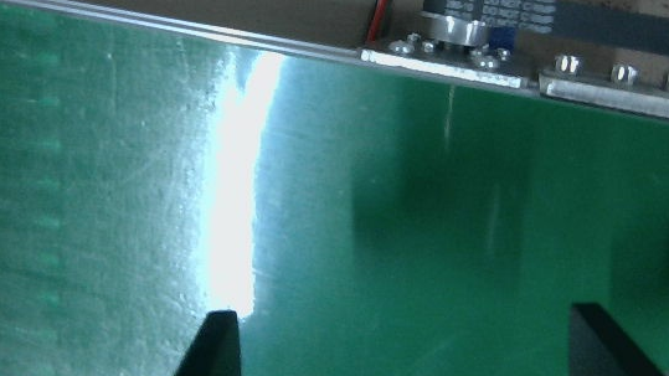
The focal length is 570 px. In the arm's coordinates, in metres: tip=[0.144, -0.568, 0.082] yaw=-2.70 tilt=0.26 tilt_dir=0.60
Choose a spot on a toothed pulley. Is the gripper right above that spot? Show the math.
Toothed pulley: pixel (458, 31)
Spot straight below the gripper: (410, 297)
Offset right in the image: about 0.012 m
Offset up in the image: about 0.079 m
Image right, in the arm's axes = (cos(yaw), sin(yaw)) = (cos(-2.70), sin(-2.70)) = (-0.904, -0.427)
Image up, in the arm's axes = (-sin(yaw), cos(yaw)) = (0.427, -0.904)
Move = offset right * image right + offset up * image up = 0.012 * (-0.904, -0.427) + 0.079 * (0.427, -0.904) = (0.023, -0.077) m
Goal = tip + move = (0.144, -0.568) + (0.023, -0.077) = (0.167, -0.645) m
Length of the move = sqrt(0.023^2 + (-0.077)^2) = 0.080 m
Lined up (within 0.02 m)? 0.080 >= 0.02, so no
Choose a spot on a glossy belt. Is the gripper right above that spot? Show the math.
Glossy belt: pixel (454, 221)
Spot straight below the gripper: (410, 297)
Offset right in the image: about 0.014 m
Offset up in the image: about 0.025 m
Image right, in the arm's axes = (cos(yaw), sin(yaw)) = (cos(-2.70), sin(-2.70)) = (-0.904, -0.427)
Image up, in the arm's axes = (-sin(yaw), cos(yaw)) = (0.427, -0.904)
Move = offset right * image right + offset up * image up = 0.014 * (-0.904, -0.427) + 0.025 * (0.427, -0.904) = (-0.002, -0.029) m
Goal = tip + move = (0.144, -0.568) + (-0.002, -0.029) = (0.142, -0.597) m
Length of the move = sqrt((-0.002)^2 + (-0.029)^2) = 0.029 m
Lined up (within 0.02 m)? 0.029 >= 0.02, so no
